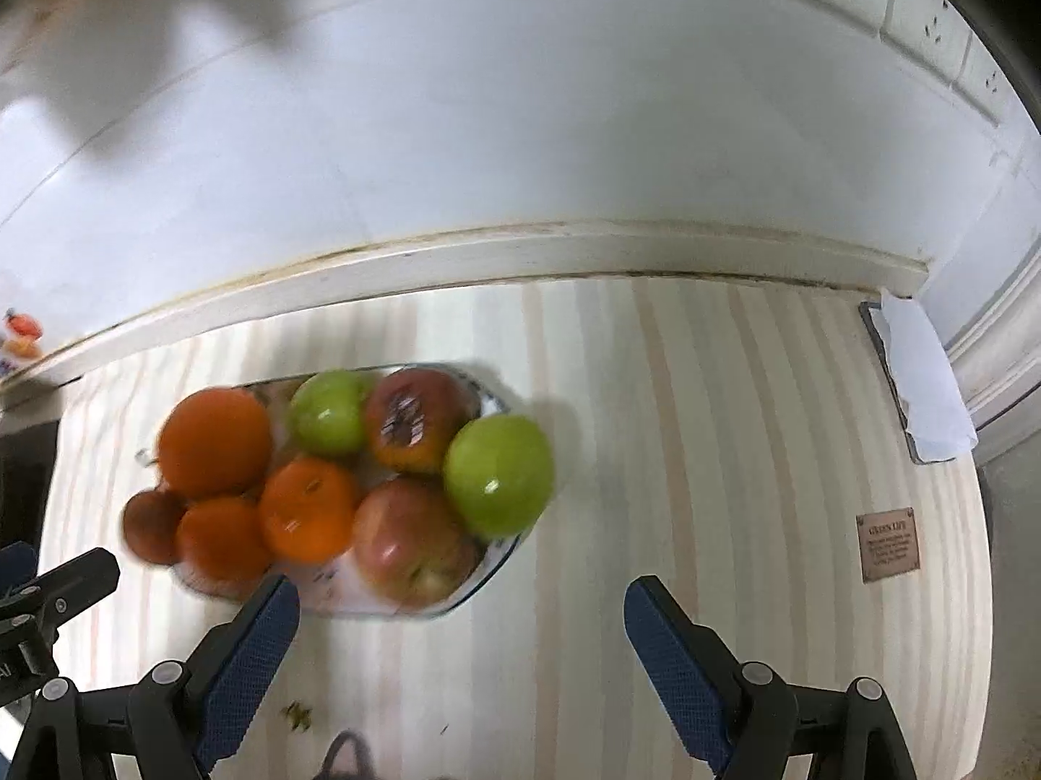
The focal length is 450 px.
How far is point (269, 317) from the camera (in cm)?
36.2
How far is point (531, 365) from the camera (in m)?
0.300
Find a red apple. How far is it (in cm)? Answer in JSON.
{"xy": [412, 548], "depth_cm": 20.4}
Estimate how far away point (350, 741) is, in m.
0.235
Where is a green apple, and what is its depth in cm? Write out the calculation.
Pixel: (500, 466)
Endpoints: (488, 416), (510, 535)
Span in the image = sqrt((510 - 488)**2 + (535 - 416)**2) = 121 px
Actual span ~ 5.7 cm
Depth = focal length * actual span / span in the image = 450 * 5.7 / 121 = 21.2 cm
